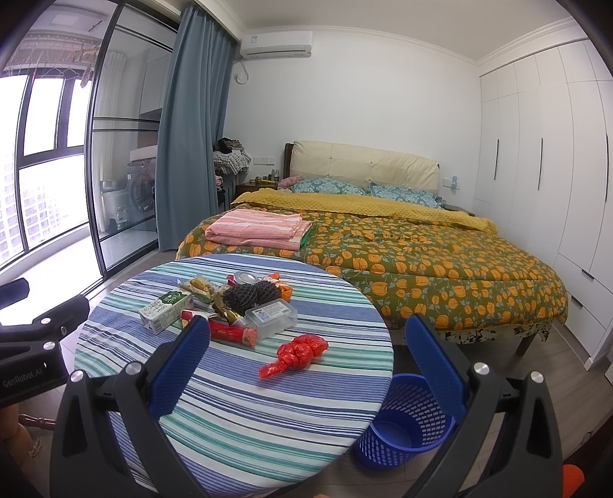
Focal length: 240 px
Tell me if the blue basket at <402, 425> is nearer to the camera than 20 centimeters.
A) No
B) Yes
A
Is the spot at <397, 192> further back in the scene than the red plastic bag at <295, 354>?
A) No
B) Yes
B
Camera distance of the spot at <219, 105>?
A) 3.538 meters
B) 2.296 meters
B
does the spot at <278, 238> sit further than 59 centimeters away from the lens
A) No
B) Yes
B
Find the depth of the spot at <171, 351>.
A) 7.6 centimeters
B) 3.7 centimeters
A
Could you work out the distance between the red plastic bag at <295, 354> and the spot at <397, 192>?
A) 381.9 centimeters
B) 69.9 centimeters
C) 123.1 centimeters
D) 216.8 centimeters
D
